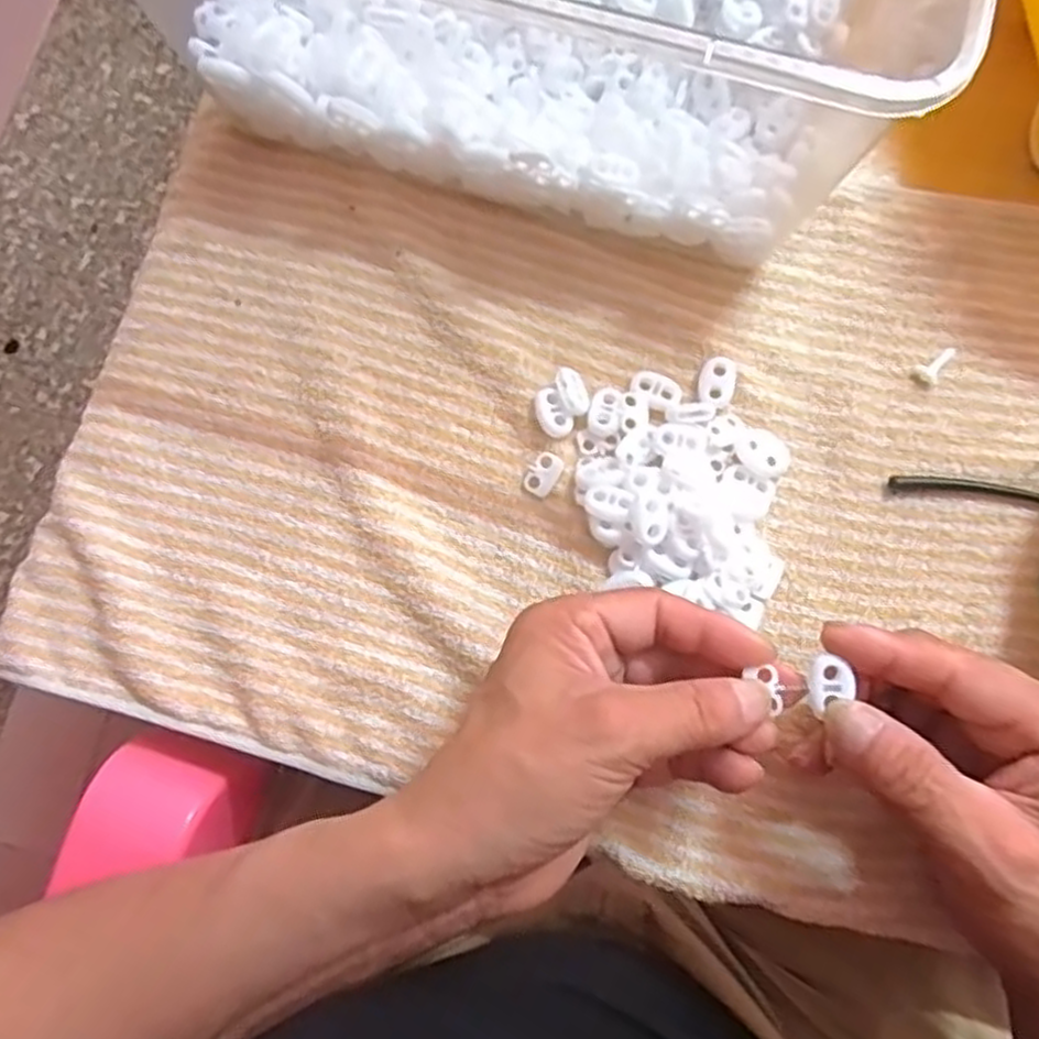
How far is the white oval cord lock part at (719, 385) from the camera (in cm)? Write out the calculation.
Edge pixels: (717, 356), (717, 409)
Actual size ~ 2.3 cm
Size in pixels = 409 - 356 = 53 px
Focal length ~ 820 px
Distance = focal length * actual size / size in pixels = 820 * 2.3 / 53 = 35.6 cm
